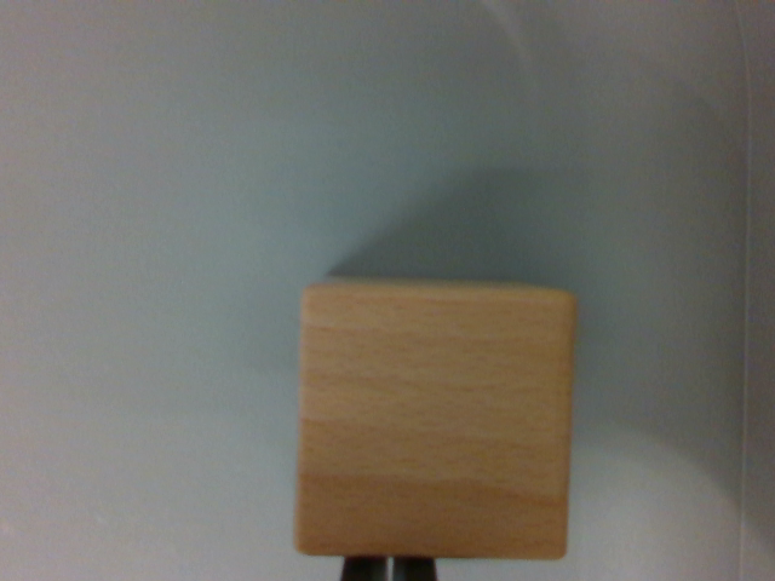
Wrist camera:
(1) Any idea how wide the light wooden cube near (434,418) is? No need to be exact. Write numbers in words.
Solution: forty-three millimetres
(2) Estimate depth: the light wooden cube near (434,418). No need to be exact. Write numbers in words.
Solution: one hundred sixteen millimetres
